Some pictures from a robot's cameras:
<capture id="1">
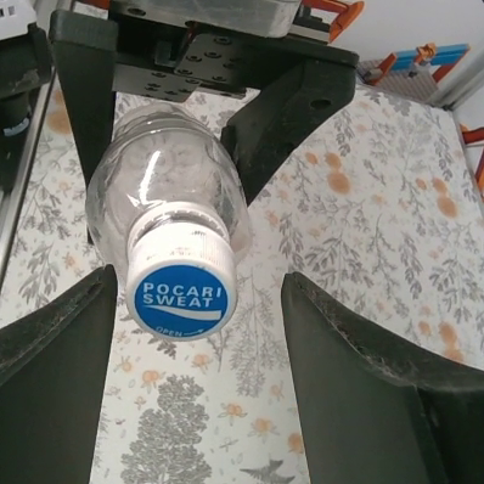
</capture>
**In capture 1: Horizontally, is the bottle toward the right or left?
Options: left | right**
left

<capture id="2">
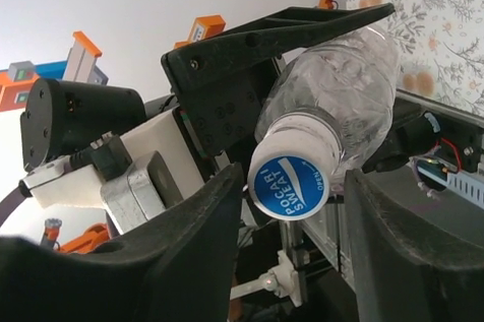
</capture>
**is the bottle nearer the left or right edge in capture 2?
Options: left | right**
right

